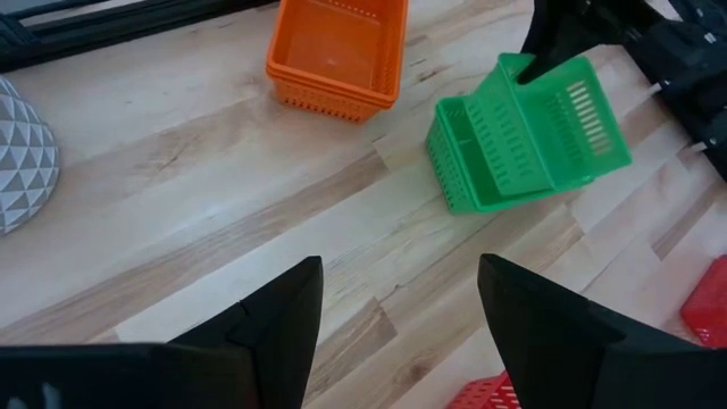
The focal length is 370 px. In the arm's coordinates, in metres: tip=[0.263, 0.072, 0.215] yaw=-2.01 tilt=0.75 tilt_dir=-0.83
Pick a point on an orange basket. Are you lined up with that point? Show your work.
Orange basket: pixel (336, 46)
Going straight down, the gripper lands at: (292, 313)
Offset right in the image ≈ 0.027 m
Offset up in the image ≈ 0.272 m
Image right, in the arm's axes = (cos(yaw), sin(yaw)) = (cos(-2.01), sin(-2.01)) = (-0.425, -0.905)
Image up, in the arm's axes = (-sin(yaw), cos(yaw)) = (0.905, -0.425)
Move = offset right × image right + offset up × image up = 0.027 × (-0.425, -0.905) + 0.272 × (0.905, -0.425) = (0.235, -0.140) m
Target = tip + move = (0.263, 0.072) + (0.235, -0.140) = (0.498, -0.068) m
Distance to move = √(0.235² + (-0.140)²) = 0.274 m
Lined up (within 0.02 m)? 0.274 ≥ 0.02, so no
